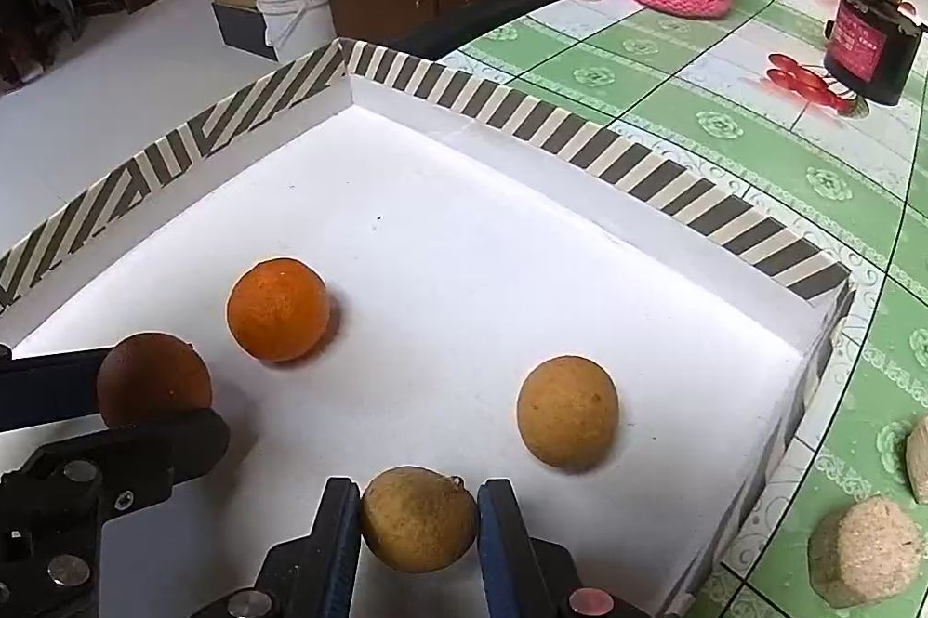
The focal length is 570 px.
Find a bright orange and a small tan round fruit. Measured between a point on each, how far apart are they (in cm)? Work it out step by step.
Bright orange: pixel (277, 302), depth ≈ 15.6 cm
Small tan round fruit: pixel (417, 512), depth ≈ 11.2 cm
Offset across the image ≈ 6.0 cm
Depth offset = 15.6 - 11.2 = 4.4 cm
Total distance = √(offset across the image² + depth offset²) = √(6.0² + 4.4²) = 7.4 cm
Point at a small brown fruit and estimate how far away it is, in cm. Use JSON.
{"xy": [148, 377], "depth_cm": 13.9}
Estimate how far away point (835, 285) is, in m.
0.128
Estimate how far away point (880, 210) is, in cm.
18.3
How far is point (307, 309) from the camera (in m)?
0.158
